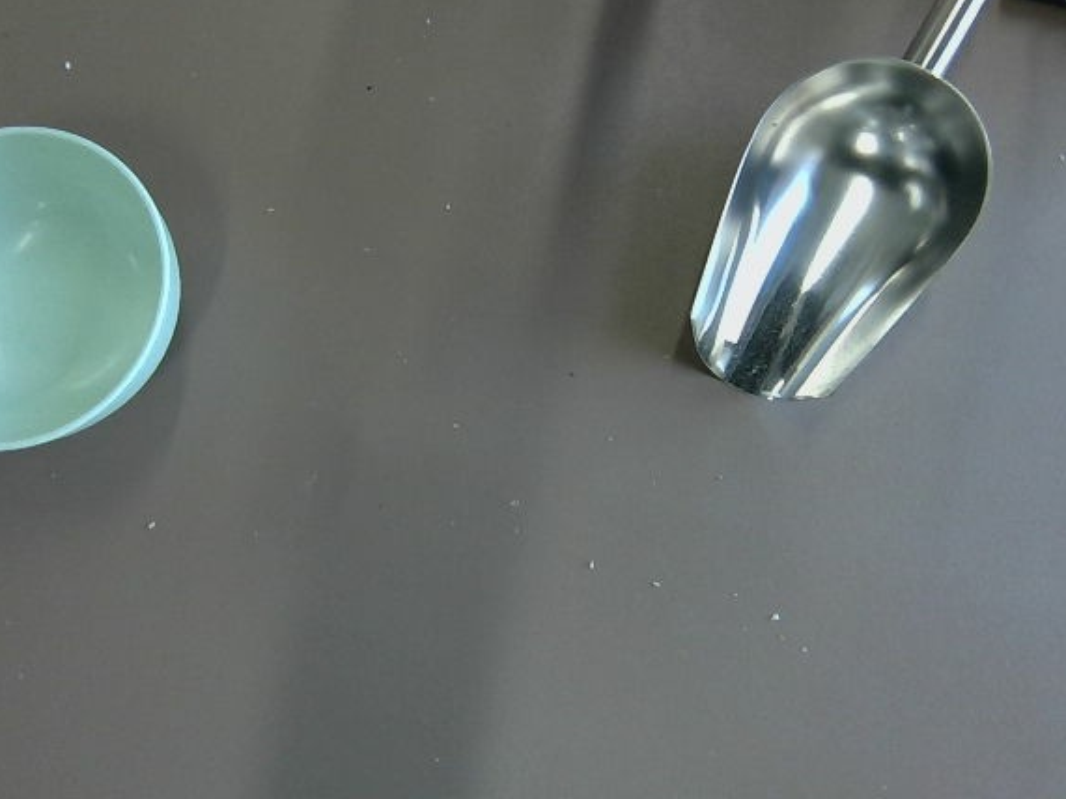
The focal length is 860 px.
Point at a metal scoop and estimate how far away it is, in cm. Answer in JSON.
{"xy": [835, 230], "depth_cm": 34.7}
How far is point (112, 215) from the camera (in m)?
0.395
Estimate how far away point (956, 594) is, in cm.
36.9
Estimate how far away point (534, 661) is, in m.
0.373
